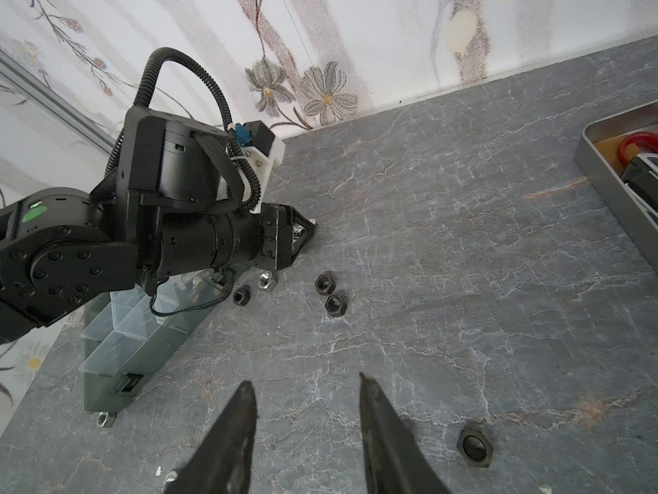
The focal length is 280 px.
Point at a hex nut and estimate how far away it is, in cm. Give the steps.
Position in the image: (475, 448)
Edges: (462, 457), (487, 439)
Size in pixels = sqrt((487 - 462)^2 + (457 - 439)^2) = 31 px
True size ≈ 2.1 cm
Depth = focal length * true size / size in pixels = 280 * 2.1 / 31 = 19.0 cm
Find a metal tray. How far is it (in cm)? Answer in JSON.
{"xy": [631, 215], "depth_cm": 21.0}
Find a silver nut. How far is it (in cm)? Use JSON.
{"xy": [267, 282], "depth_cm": 38.0}
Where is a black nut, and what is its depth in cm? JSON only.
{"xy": [335, 302], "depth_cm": 31.2}
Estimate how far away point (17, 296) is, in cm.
17.2
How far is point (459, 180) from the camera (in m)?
0.314
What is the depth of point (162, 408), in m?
0.370
